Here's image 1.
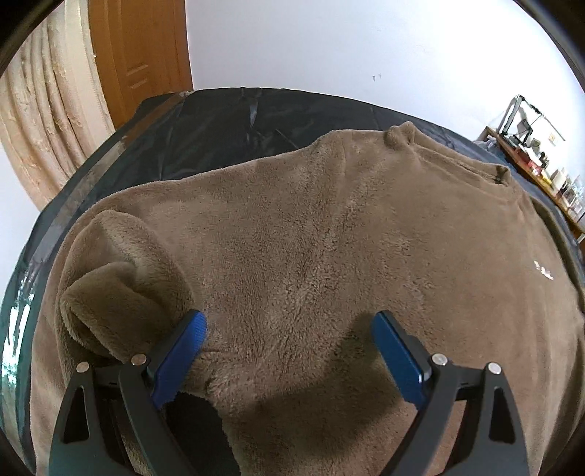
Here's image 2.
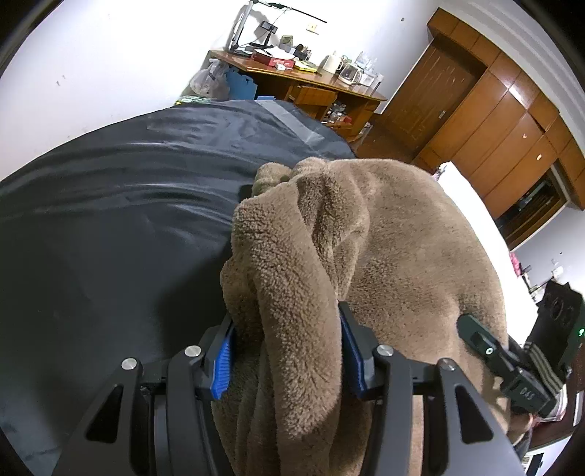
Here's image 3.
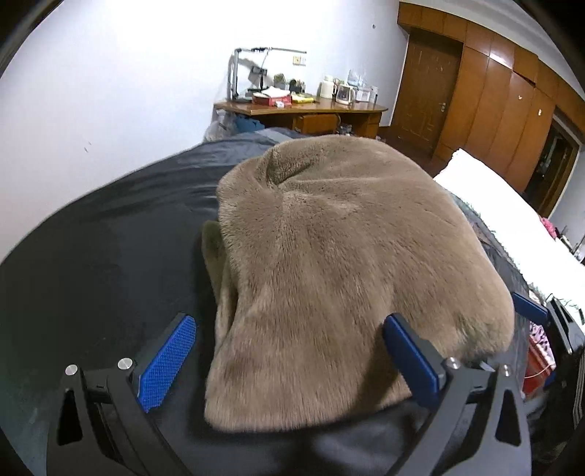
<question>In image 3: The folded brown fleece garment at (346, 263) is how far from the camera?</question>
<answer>Somewhere near 11.9 centimeters.</answer>
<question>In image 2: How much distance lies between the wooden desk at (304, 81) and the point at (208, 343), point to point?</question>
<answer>Straight line: 134.5 centimeters.</answer>
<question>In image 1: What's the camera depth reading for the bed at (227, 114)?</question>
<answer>The depth is 25.6 centimeters.</answer>
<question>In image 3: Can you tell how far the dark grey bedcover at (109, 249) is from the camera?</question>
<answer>About 18.9 centimeters from the camera.</answer>
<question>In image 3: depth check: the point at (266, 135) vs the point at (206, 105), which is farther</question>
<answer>The point at (206, 105) is further.</answer>
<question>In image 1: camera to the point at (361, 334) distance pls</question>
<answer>Around 11.0 centimeters.</answer>
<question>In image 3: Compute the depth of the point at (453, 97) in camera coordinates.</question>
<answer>Around 163.8 centimeters.</answer>
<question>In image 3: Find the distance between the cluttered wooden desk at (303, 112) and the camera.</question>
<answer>About 120.7 centimeters from the camera.</answer>
